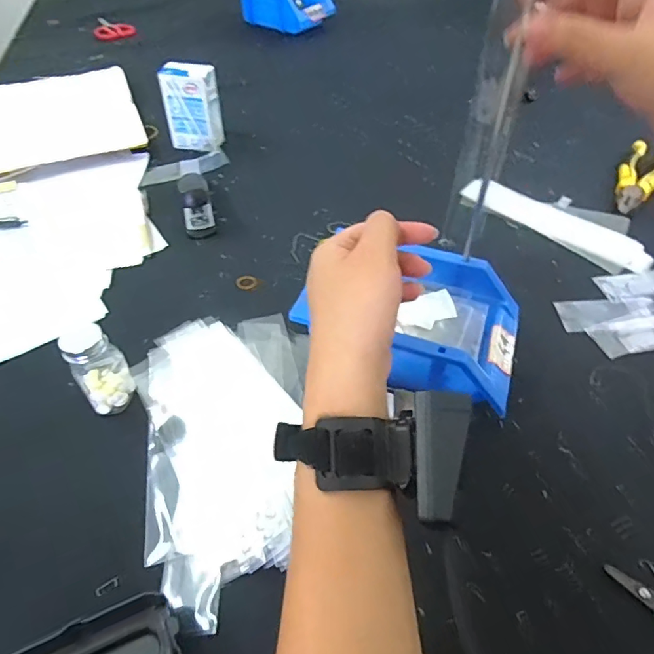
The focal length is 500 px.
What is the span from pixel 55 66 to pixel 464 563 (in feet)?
3.261

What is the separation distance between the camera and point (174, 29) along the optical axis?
3.290ft

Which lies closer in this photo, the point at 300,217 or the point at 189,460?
the point at 189,460

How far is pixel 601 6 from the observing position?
311mm

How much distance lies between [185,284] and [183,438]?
0.186 metres

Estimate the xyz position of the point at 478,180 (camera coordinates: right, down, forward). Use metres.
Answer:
(0.195, -0.189, 0.643)

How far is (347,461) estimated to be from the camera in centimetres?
24.1

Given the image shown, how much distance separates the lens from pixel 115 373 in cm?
41.6

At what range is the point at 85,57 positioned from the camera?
0.894 m

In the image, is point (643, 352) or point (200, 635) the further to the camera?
point (643, 352)

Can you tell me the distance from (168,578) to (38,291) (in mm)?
326

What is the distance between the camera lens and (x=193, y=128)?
68.4 cm

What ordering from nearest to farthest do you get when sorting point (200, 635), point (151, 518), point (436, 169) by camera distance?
1. point (200, 635)
2. point (151, 518)
3. point (436, 169)

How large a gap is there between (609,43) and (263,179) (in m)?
0.467

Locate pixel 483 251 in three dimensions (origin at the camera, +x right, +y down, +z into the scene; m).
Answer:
(0.179, -0.087, 0.569)

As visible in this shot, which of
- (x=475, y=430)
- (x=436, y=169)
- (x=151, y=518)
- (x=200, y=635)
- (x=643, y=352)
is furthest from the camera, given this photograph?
(x=436, y=169)

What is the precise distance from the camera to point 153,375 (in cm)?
44.4

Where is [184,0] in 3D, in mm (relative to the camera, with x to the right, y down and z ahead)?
(-326, -747, 1141)

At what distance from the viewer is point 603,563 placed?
349mm

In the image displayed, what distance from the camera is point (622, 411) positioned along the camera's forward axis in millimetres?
431

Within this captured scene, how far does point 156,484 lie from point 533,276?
1.418 ft

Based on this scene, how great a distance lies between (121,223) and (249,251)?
16.0cm

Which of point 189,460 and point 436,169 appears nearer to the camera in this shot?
point 189,460
